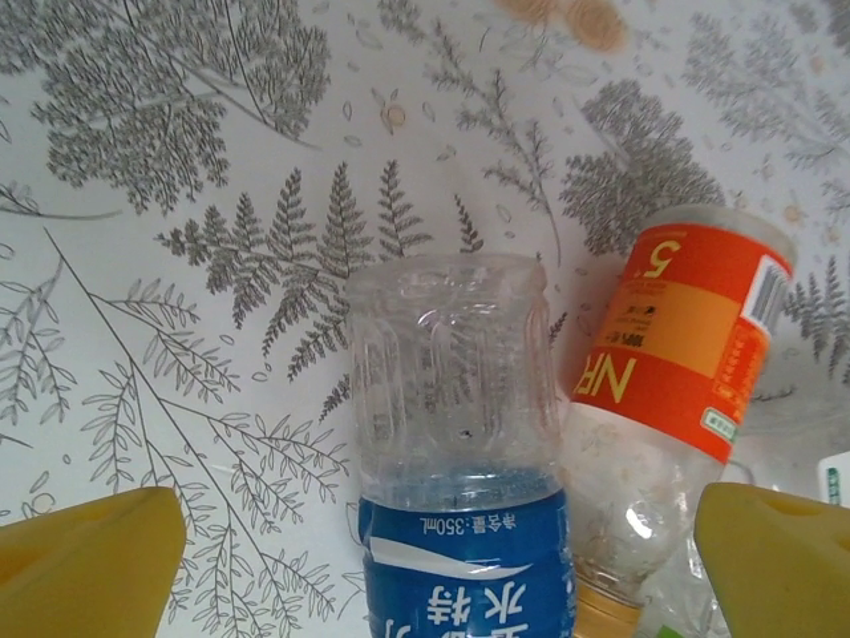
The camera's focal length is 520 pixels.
[INFO] the orange-labelled bottle at (678, 374) sideways correction: Right: 8.1 centimetres.
[INFO] the orange-labelled bottle at (678, 374) depth along approach from fingertips: 7.8 centimetres.
